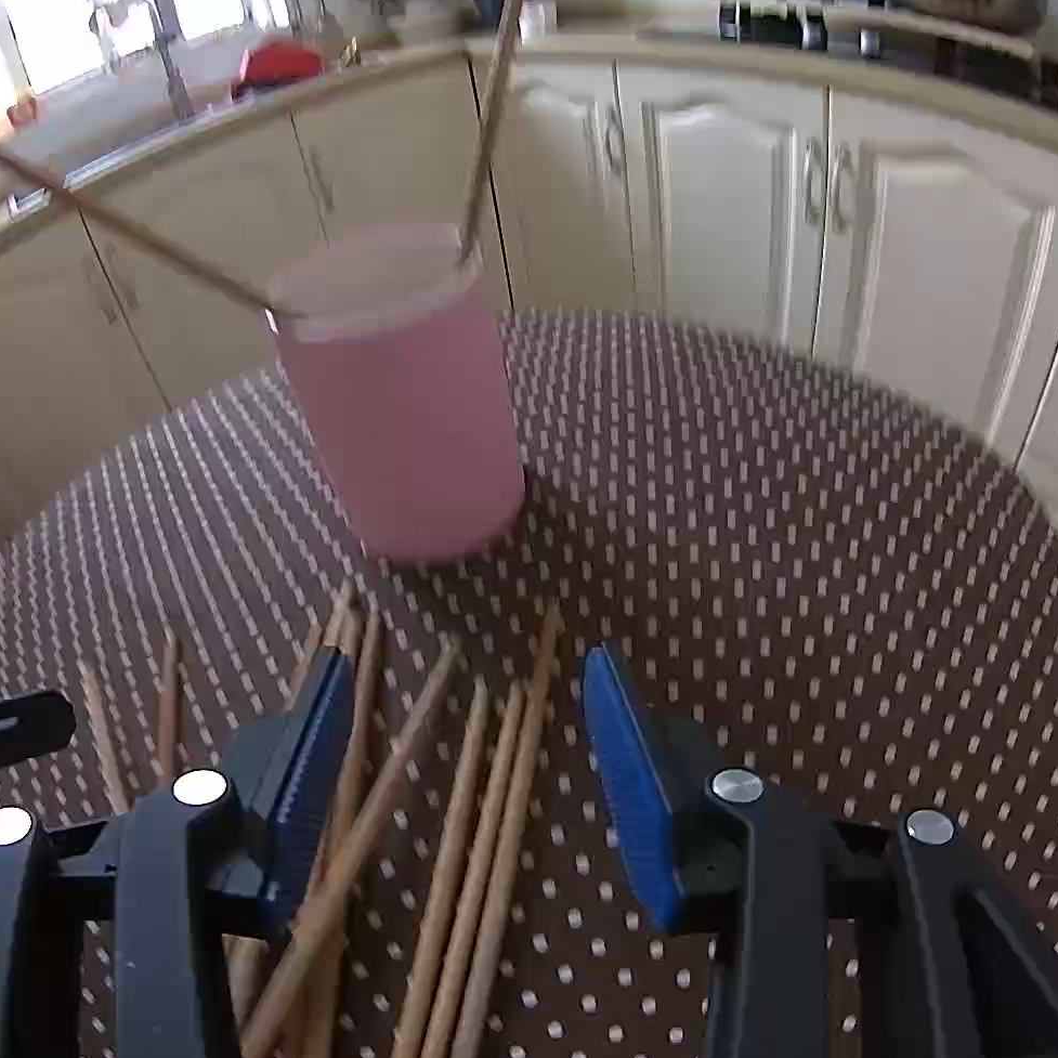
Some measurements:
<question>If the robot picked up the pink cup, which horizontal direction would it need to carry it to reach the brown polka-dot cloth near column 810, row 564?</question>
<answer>Right</answer>
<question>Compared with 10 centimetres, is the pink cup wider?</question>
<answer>No</answer>
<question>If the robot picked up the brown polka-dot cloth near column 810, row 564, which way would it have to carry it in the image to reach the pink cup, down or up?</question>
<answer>Up</answer>
